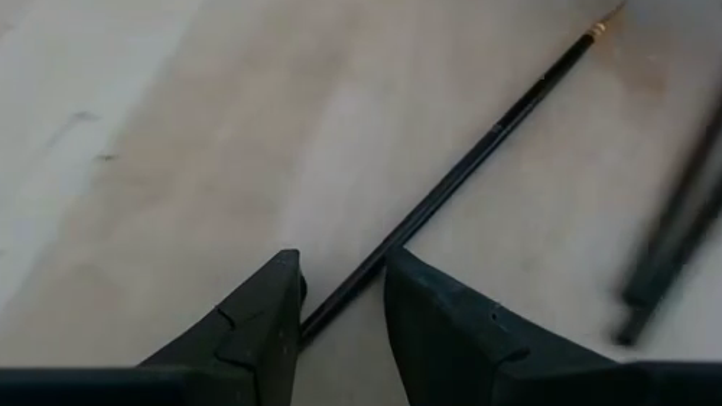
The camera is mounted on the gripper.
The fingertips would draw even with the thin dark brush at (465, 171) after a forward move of 0.6 in.
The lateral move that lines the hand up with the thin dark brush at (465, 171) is 1.3 in to the right.
